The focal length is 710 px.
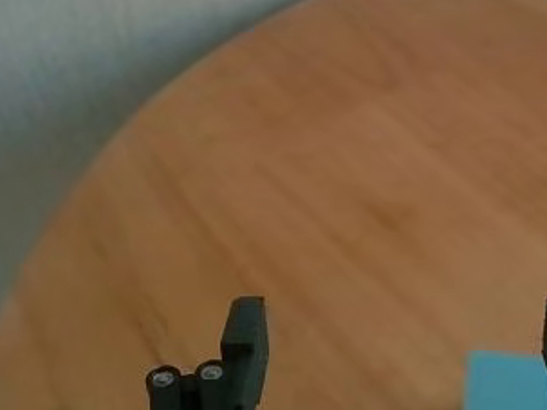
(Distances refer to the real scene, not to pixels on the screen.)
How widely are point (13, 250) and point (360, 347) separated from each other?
0.335 m

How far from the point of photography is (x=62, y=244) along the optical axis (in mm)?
317

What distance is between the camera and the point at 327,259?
286 mm

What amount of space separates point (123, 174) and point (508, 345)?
0.193m

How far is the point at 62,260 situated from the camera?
31.1 centimetres

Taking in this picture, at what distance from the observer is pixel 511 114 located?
0.328m

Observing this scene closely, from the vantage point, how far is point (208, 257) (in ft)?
0.978

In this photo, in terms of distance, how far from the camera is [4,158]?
468mm

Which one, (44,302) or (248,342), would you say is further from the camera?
(44,302)

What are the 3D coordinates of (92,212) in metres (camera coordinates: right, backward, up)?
(-0.079, -0.330, -0.002)

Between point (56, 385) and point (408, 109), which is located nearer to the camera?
point (56, 385)

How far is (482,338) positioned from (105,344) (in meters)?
0.137

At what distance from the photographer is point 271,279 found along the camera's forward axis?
0.283m

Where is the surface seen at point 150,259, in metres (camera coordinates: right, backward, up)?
(-0.049, -0.303, -0.021)

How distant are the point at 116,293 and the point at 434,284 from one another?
0.124 meters

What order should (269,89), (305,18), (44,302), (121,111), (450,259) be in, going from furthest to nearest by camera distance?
1. (121,111)
2. (305,18)
3. (269,89)
4. (44,302)
5. (450,259)

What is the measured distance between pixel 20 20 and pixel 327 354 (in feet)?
0.909

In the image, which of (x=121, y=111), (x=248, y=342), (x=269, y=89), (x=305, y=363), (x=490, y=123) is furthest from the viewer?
(x=121, y=111)

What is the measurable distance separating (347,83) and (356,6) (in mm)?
81

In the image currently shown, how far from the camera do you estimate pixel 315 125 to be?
0.348 meters

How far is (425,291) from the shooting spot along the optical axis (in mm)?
265

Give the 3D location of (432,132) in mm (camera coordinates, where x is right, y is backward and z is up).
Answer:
(75, -329, 34)

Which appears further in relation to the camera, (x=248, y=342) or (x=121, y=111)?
(x=121, y=111)
